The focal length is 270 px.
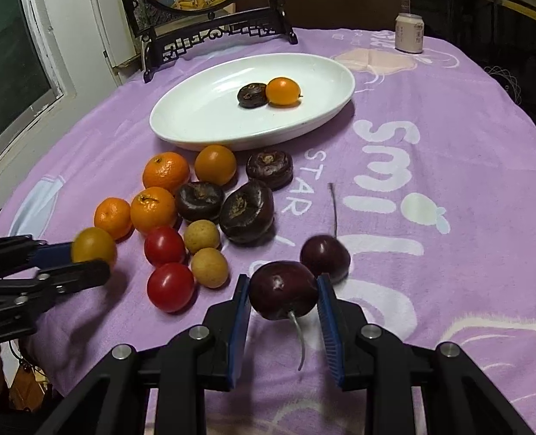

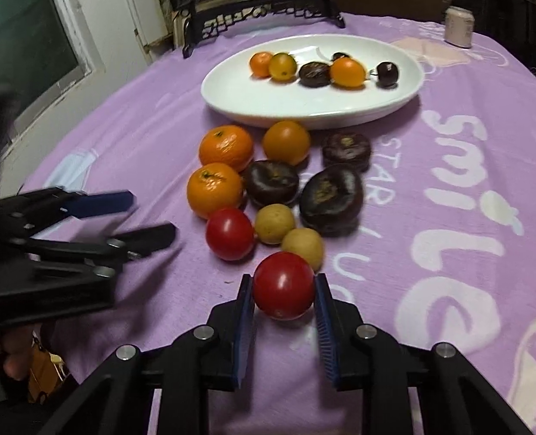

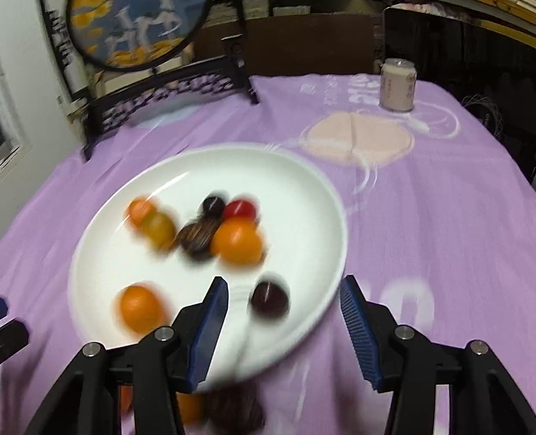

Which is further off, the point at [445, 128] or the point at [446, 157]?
point at [445, 128]
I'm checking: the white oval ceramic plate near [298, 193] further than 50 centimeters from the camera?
no
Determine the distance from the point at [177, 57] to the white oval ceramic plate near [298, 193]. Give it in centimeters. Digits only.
116
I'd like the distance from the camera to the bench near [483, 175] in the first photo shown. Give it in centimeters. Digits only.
18
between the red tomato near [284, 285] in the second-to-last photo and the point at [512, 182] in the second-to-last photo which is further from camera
point at [512, 182] in the second-to-last photo
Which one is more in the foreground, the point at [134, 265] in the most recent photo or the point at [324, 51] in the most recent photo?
point at [134, 265] in the most recent photo
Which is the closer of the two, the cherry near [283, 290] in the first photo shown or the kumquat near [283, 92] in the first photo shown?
cherry
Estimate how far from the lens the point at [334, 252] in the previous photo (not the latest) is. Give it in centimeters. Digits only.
15
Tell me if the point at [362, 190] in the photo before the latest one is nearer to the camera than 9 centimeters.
no
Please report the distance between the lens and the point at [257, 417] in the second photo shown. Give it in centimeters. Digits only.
10
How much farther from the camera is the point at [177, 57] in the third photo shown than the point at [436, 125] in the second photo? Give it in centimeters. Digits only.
82
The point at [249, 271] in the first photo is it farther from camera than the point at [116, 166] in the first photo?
no
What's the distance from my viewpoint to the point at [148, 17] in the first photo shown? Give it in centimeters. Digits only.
120
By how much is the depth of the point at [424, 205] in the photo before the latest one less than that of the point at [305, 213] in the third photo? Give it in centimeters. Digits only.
8
